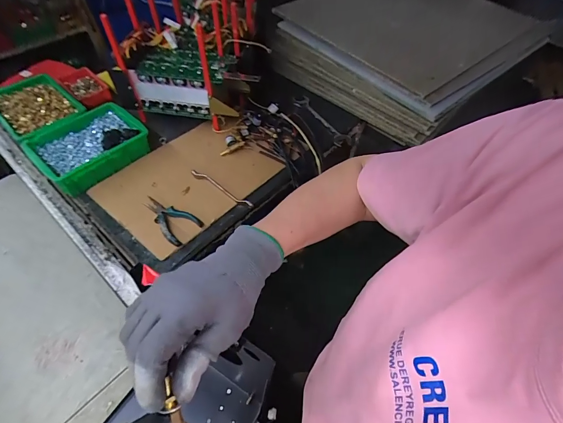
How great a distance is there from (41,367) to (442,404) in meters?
0.656

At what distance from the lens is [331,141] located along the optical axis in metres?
0.894

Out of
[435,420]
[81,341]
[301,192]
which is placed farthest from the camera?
[81,341]

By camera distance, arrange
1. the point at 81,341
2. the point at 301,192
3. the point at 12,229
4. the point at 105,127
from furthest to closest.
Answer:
the point at 105,127
the point at 12,229
the point at 81,341
the point at 301,192

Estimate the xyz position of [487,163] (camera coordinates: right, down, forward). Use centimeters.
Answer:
(15.0, -3.5, 24.1)

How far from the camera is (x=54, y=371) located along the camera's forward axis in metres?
0.576

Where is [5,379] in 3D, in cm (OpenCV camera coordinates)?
(-47.6, 29.0, 56.9)

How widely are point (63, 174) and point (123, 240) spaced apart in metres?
0.203

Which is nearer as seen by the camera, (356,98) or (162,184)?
(162,184)

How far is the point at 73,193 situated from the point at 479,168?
802mm

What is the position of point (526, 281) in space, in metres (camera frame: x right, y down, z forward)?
(0.140, 0.040, 0.189)

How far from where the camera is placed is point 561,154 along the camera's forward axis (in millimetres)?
200

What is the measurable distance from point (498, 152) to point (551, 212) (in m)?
0.061

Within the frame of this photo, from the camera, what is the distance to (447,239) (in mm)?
254

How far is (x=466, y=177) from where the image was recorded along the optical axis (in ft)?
0.836

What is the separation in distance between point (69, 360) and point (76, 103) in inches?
24.14

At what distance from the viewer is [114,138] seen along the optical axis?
0.812 metres

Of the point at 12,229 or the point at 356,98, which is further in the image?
the point at 356,98

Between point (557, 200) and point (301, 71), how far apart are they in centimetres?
85.3

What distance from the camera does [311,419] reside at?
1.202 ft

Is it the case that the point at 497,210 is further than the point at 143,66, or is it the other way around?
the point at 143,66

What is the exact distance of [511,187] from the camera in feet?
0.719

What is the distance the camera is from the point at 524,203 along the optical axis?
20.9 centimetres
